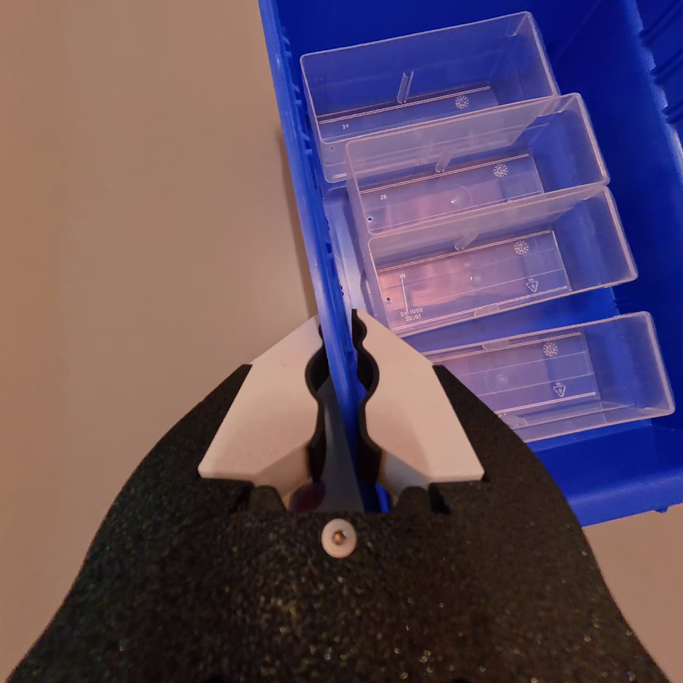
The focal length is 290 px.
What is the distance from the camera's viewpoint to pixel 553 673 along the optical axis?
3.7cm

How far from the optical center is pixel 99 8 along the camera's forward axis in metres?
0.206

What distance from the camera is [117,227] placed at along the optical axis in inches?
7.64

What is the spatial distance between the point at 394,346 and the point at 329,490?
125 mm

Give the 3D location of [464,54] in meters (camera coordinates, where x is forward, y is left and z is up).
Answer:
(0.177, -0.076, 0.177)

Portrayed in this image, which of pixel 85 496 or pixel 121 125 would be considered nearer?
pixel 85 496

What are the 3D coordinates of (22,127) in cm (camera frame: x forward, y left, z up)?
(19.7, 22.0, 14.7)

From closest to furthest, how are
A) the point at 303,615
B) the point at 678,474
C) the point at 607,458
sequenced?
the point at 303,615
the point at 678,474
the point at 607,458

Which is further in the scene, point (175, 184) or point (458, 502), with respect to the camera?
point (175, 184)

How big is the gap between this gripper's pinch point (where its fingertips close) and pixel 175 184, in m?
0.155

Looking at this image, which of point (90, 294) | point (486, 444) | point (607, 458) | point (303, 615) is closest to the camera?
point (303, 615)

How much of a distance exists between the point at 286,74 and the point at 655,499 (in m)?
0.252

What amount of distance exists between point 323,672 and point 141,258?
227 mm

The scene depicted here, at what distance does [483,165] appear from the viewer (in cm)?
19.1

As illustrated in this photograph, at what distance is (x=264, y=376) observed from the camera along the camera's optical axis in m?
0.091

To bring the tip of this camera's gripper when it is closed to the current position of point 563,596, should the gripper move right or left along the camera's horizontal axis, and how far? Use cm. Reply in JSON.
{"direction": "right", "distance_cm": 3.5}

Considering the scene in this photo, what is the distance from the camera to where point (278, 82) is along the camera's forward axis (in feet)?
0.351

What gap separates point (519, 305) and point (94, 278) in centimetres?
27.2

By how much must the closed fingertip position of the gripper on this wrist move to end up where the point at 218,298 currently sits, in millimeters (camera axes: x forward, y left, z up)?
(40, 83, 14)

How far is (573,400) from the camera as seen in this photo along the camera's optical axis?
18.3 centimetres

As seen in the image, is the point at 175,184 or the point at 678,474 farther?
the point at 175,184

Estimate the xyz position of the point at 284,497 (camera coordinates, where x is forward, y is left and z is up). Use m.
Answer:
(0.070, 0.014, -0.038)

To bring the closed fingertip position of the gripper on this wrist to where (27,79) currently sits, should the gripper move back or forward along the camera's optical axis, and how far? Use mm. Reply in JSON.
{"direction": "forward", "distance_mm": 48}

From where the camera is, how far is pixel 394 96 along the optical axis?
0.629ft

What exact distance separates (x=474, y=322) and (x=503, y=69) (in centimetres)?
16.6

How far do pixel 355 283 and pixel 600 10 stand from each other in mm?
211

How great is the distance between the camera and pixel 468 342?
0.613 feet
